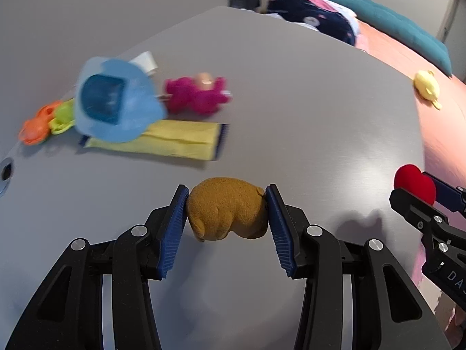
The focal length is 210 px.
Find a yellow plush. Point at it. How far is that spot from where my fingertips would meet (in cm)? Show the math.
Where the fingertips would meet: at (227, 200), depth ≈ 13.1 cm
Yellow plush: at (222, 206), depth ≈ 10.0 cm
Ahead = object depth - fingertip depth = 10.0 - 13.1 = -3.1 cm
Right of the fingertips ≈ -0.2 cm
Down from the fingertips ≈ -0.5 cm
Total distance = √(ahead² + right² + down²) = √((-3.1)² + (-0.2)² + (-0.5)²) = 3.1 cm
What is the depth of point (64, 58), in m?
0.222
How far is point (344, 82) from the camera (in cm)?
26.9
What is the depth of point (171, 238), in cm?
7.9
